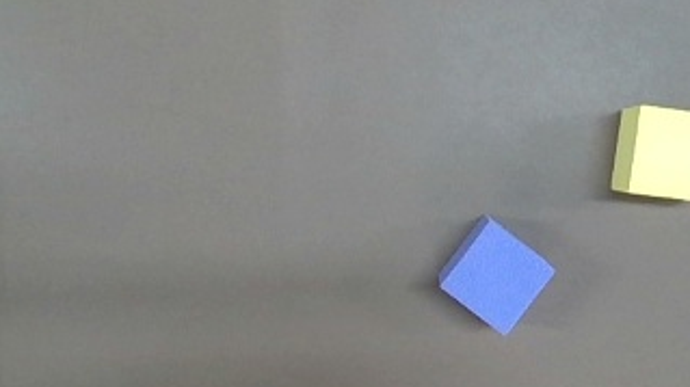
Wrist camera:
### If image x increased to the left instead, would the x of the purple block located at <496, 275> minus the x of the yellow block located at <669, 152> be positive or negative?
[A] negative
[B] positive
B

### If the image is read out row by row starting from the top, is the yellow block located at <669, 152> reached before the purple block located at <496, 275>?
[A] no
[B] yes
B

### The arm nudges the purple block located at <496, 275> directly toward the yellow block located at <669, 152>. In which image direction does the purple block located at <496, 275> move, right or left?
[A] right
[B] left
A

